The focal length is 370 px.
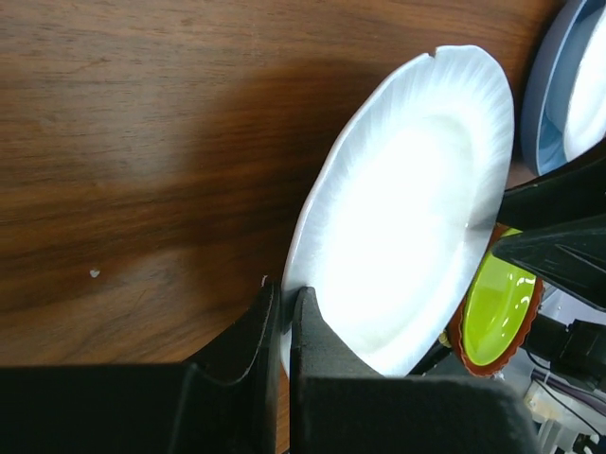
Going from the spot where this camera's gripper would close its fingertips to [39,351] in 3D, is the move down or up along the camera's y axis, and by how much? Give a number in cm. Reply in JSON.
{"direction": "down", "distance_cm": 2.4}

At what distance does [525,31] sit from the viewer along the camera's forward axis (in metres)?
0.32

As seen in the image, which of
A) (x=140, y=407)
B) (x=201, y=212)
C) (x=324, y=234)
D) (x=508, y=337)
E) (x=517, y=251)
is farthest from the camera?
(x=508, y=337)

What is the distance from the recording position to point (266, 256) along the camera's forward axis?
20.7 centimetres

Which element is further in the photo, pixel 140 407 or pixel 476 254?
pixel 476 254

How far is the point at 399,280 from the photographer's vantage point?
0.24 m

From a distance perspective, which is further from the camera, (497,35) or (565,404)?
(565,404)

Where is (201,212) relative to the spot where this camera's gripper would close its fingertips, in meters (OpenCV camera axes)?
(-0.042, -0.033, 0.024)

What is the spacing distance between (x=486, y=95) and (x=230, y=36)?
0.13 metres

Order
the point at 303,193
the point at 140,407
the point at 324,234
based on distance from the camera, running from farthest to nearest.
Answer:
the point at 303,193, the point at 324,234, the point at 140,407

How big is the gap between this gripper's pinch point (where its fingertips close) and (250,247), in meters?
0.06

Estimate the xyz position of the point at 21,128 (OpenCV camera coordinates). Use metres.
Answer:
(-0.094, -0.033, 0.119)

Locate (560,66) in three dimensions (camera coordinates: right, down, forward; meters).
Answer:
(0.225, -0.147, 0.328)

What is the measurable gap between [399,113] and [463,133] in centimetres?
7.3

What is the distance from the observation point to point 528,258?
0.24m

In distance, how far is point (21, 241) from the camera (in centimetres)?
12.9

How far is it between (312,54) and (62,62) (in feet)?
0.36

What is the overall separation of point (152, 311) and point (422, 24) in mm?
228

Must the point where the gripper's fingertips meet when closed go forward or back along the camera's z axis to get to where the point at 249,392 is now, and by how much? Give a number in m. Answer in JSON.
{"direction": "back", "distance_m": 0.100}

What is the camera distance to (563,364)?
1.666ft

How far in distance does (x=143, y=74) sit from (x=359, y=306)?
157 mm

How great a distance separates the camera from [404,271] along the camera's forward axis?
0.780 feet

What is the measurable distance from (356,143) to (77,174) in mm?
104

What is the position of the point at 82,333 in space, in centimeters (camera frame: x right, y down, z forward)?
(-9.6, 4.4, 15.4)

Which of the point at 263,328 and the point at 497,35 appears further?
the point at 497,35

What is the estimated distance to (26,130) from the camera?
0.396 feet

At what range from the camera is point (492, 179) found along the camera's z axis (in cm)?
25.0
